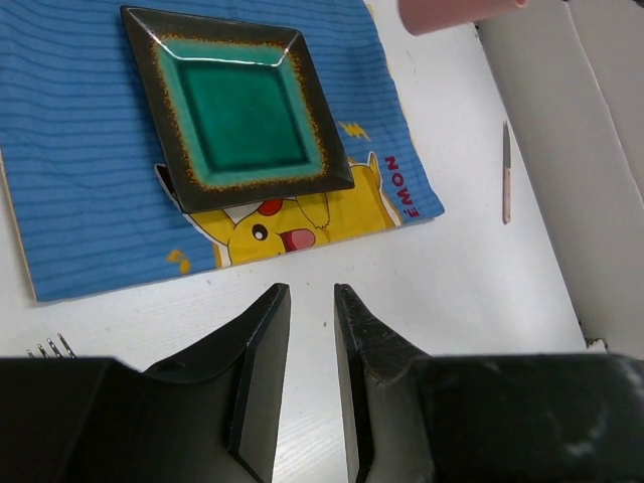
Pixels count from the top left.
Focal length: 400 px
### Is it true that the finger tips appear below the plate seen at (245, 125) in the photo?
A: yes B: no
A

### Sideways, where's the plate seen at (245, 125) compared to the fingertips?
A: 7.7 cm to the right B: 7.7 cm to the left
B

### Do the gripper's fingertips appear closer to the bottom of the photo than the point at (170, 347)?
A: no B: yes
A

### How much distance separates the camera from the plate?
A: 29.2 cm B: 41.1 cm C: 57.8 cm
B

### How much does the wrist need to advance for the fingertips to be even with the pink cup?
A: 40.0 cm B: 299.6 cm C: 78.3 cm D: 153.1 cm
A

